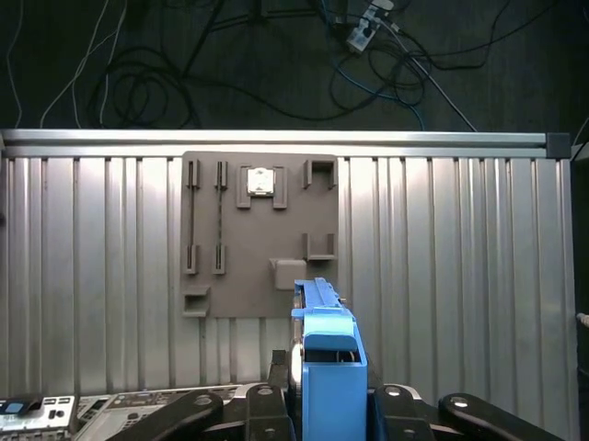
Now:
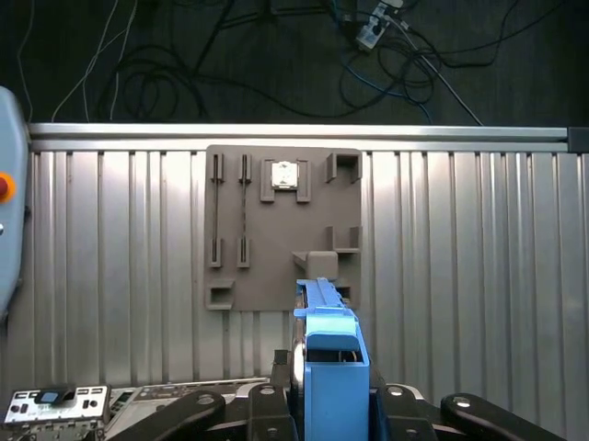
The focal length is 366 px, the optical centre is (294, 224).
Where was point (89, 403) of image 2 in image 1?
[56, 413]
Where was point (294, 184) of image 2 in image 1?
[271, 190]
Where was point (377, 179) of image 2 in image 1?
[355, 185]
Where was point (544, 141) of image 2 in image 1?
[523, 147]
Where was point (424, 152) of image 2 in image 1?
[402, 157]
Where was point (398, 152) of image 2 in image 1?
[375, 158]
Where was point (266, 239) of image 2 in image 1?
[242, 245]
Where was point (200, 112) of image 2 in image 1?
[190, 114]
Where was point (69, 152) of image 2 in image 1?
[44, 158]
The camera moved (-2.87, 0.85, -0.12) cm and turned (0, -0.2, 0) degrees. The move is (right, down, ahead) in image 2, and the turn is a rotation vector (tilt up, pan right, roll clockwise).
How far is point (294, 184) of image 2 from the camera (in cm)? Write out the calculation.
Same point in image 1: (271, 190)
Lens distortion: small
Corrected for the turn = (271, 190) rotated by (0, 0.2, 0) degrees = (272, 190)
Disparity in x = 272 − 294 = -22 px
Pixels from centre = 272 − 294 = -22 px
Depth = (focal length × move right − pixels from centre × move ahead) / disparity = (366 × (-2.87) − (-22) × (-0.12)) / (-22) = (-1050.42 − 2.64) / (-22) = -1053.06 / (-22) = 47.9 cm
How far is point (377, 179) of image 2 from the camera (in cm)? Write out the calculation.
Same point in image 1: (355, 185)
Lens distortion: small
Corrected for the turn = (355, 185) rotated by (0, 0.2, 0) degrees = (356, 185)
Disparity in x = 356 − 377 = -21 px
Pixels from centre = 356 − 294 = 62 px
Depth = (focal length × move right − pixels from centre × move ahead) / disparity = (366 × (-2.87) − 62 × (-0.12)) / (-21) = (-1050.42 − (-7.44)) / (-21) = -1042.98 / (-21) = 49.7 cm
